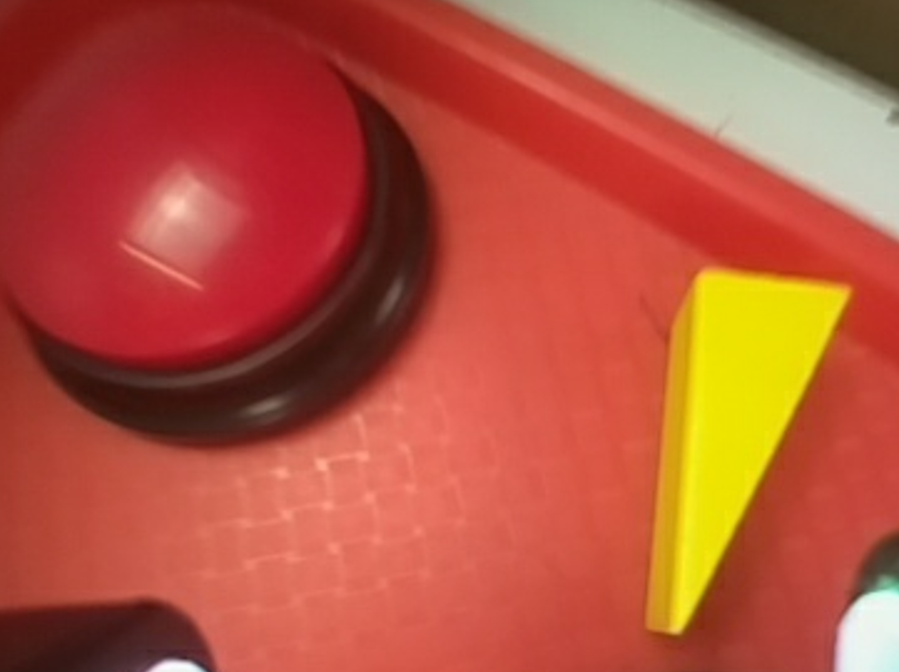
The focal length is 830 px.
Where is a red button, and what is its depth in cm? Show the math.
Position in the image: (183, 187)
Opposite edges: (1, 187), (369, 187)
Size in the image = 369 - 1 = 368 px
Actual size ≈ 6.7 cm
Depth = focal length × actual size / size in the image = 830 × 6.7 / 368 = 15.1 cm
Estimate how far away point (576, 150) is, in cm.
17.7
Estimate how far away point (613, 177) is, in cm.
17.6
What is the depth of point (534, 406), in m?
0.167
